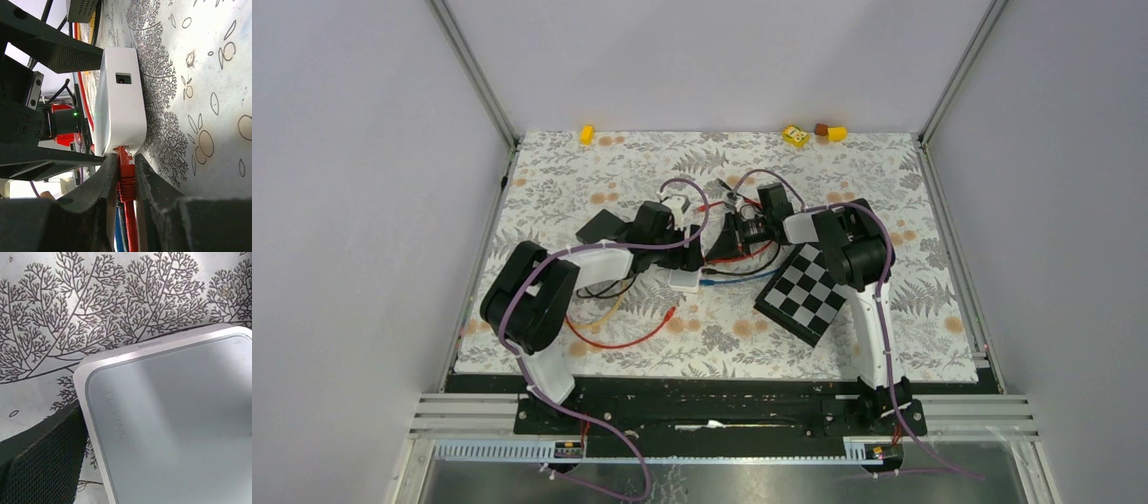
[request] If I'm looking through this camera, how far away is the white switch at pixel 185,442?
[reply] 0.142 m
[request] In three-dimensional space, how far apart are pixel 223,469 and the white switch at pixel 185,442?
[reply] 0.020 m
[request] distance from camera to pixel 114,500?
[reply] 0.146 m
